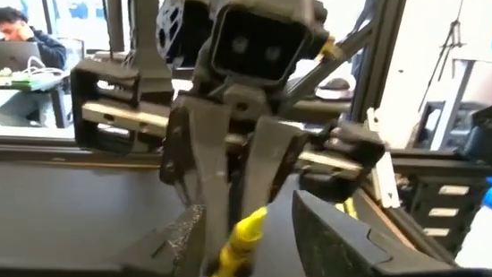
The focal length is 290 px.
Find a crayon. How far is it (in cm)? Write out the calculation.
Pixel: (235, 249)
Endpoints: (219, 253), (244, 267)
Span in pixels = sqrt((244 - 219)^2 + (267 - 253)^2) = 29 px
Physical span ≈ 1.1 cm
Depth = focal length * physical span / span in pixels = 290 * 1.1 / 29 = 11.0 cm
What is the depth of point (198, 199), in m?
0.135
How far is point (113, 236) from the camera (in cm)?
31.3
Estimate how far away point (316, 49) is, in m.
0.170
